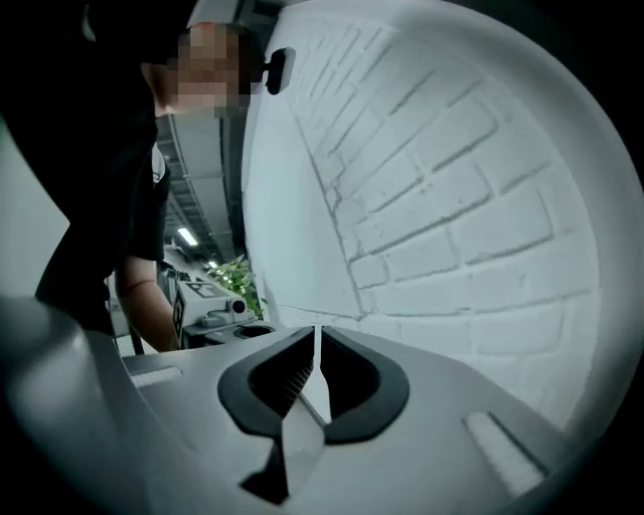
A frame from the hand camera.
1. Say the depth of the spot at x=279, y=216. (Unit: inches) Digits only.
30.1
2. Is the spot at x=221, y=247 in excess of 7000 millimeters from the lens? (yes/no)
no
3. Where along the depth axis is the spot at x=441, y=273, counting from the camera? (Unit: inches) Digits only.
7.2
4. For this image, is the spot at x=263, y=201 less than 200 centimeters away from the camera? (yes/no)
yes
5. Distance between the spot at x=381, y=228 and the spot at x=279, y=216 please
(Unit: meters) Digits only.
0.623
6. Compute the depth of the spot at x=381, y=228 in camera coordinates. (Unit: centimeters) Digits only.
25.9
